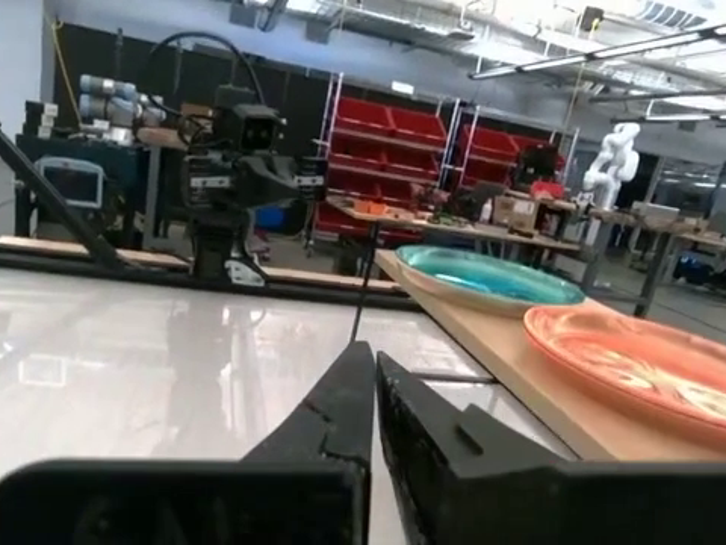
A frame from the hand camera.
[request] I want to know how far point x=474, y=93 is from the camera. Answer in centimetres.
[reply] 521.2 cm.
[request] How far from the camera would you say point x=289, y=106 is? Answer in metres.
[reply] 4.345 m.
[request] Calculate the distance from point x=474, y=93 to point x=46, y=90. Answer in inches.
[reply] 158.0 in.
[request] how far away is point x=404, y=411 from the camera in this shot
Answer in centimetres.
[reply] 7.8 cm.
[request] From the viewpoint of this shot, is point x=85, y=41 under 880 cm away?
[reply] Yes.
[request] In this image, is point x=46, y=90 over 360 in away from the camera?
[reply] No.
